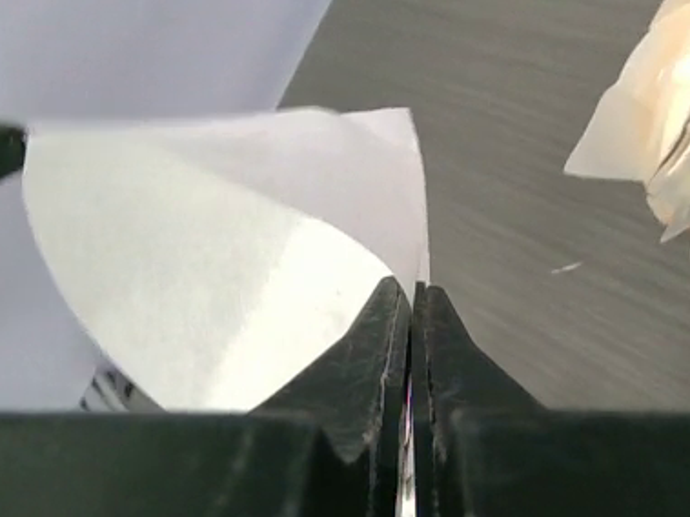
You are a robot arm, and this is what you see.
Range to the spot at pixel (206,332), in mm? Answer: approximately 180 millimetres
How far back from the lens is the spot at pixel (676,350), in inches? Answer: approximately 17.8 inches
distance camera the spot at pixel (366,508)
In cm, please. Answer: approximately 5.2 centimetres
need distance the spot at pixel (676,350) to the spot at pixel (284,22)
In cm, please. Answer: approximately 61.4 centimetres
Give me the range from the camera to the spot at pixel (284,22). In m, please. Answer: approximately 0.866 metres
